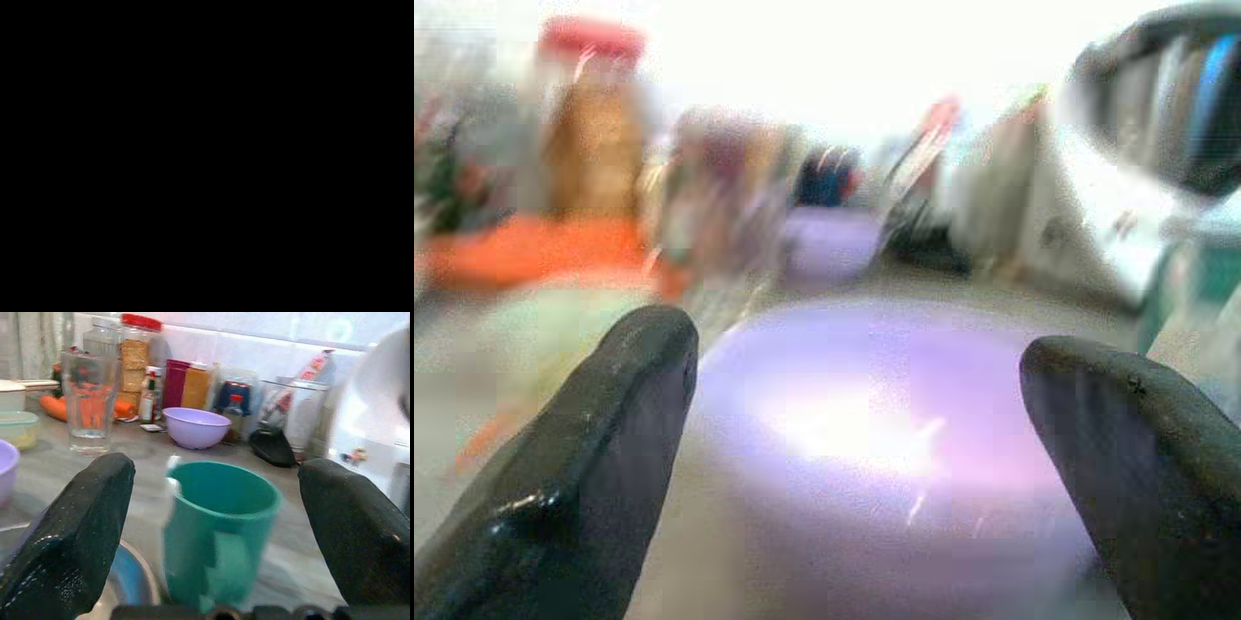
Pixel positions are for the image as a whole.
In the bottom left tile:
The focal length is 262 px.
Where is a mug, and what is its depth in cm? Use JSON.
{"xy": [221, 536], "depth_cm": 14.6}
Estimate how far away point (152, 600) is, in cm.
15.6
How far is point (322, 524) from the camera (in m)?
0.08
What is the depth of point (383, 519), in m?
0.06
